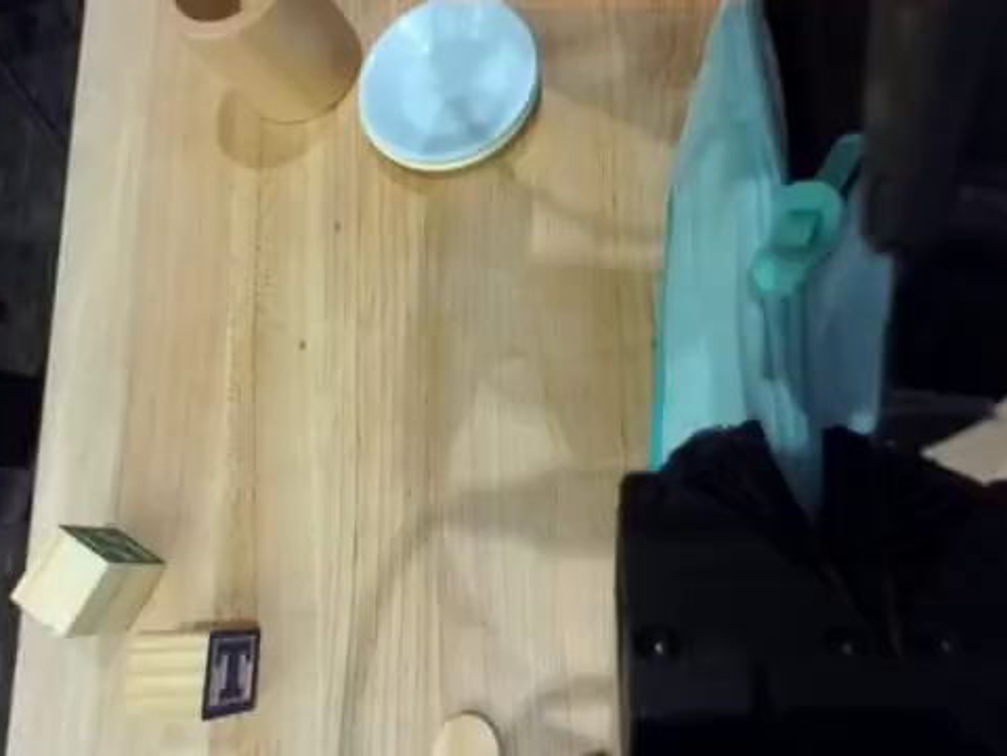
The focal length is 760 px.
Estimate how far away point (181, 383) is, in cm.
32.2
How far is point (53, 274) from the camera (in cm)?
142.8
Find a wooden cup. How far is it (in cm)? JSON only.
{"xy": [280, 45], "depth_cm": 30.6}
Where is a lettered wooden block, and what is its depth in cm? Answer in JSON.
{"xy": [82, 589], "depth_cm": 27.3}
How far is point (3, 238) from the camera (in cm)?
146.9
